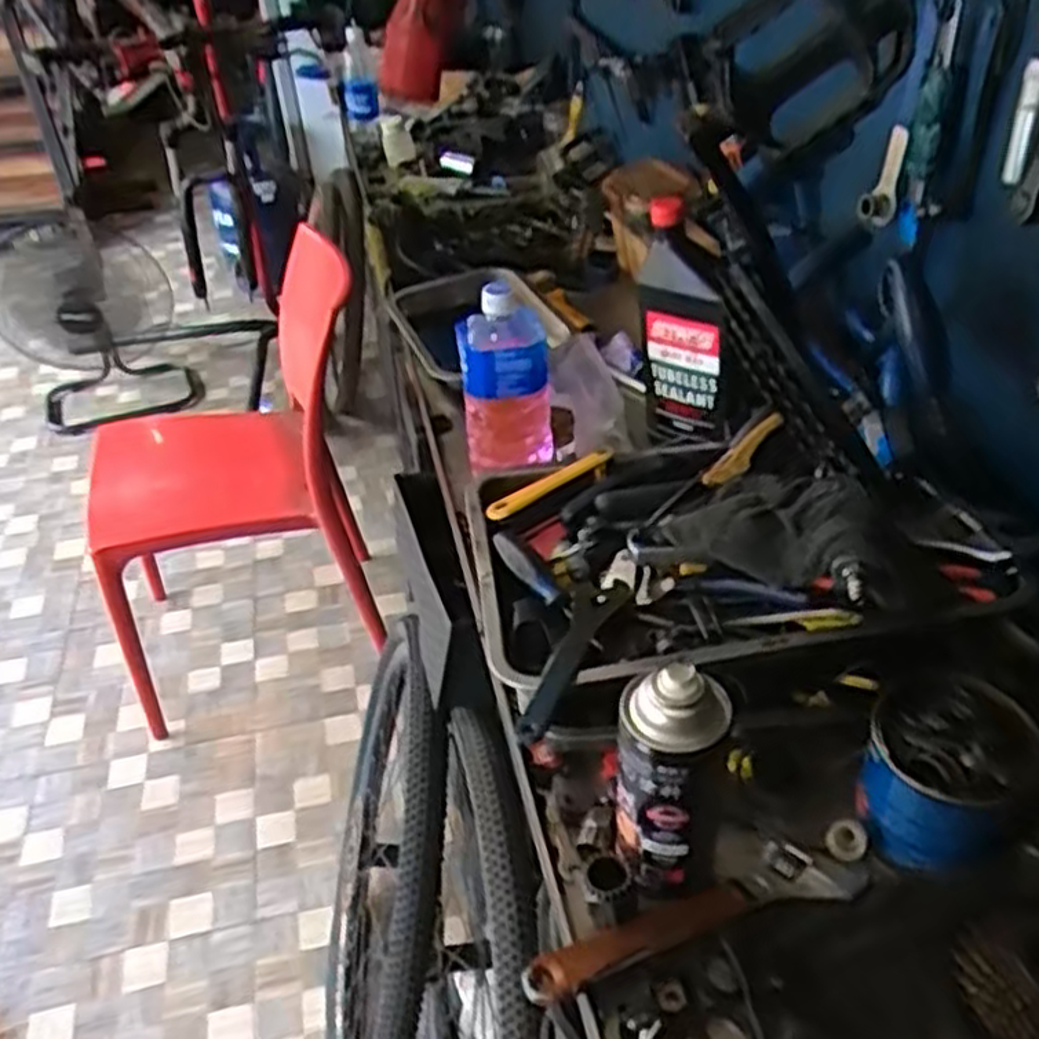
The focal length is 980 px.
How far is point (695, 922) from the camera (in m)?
0.596
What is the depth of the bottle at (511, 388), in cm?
94.0
